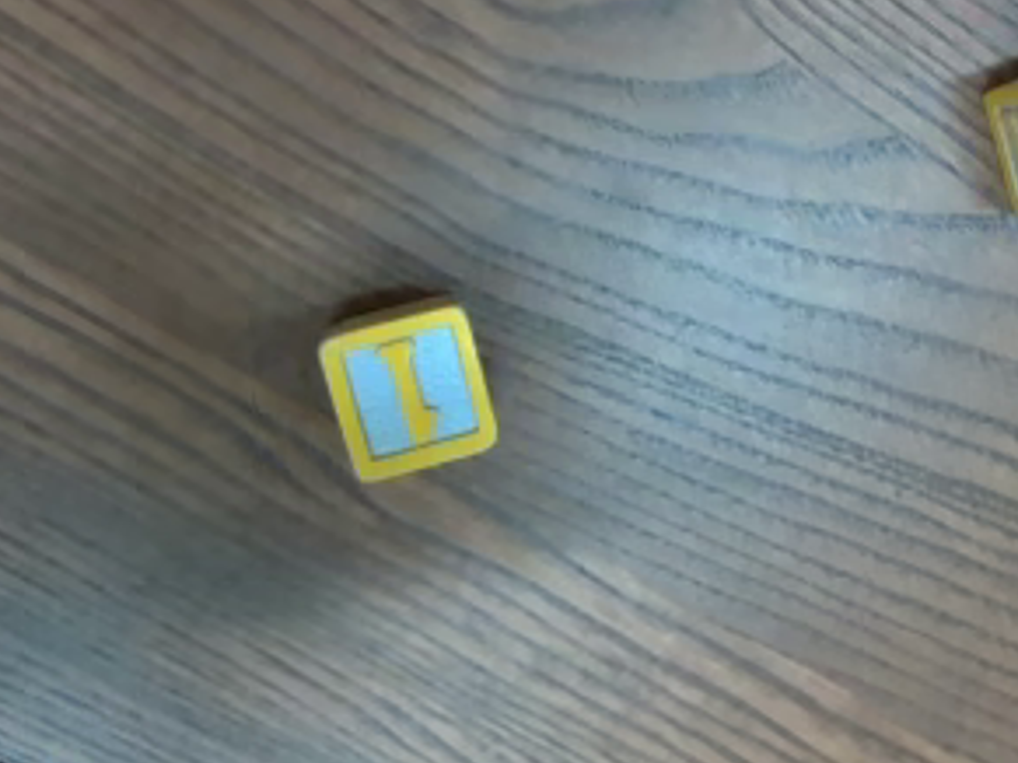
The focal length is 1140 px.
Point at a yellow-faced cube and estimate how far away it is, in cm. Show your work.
Position in the image: (400, 369)
Opposite edges: (388, 314), (428, 466)
Span in the image = sqrt((428 - 388)**2 + (466 - 314)**2) = 157 px
Real span ~ 3.1 cm
Depth = focal length * real span / span in the image = 1140 * 3.1 / 157 = 22.5 cm
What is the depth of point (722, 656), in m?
0.279
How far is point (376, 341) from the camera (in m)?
0.222
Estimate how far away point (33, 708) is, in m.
0.257
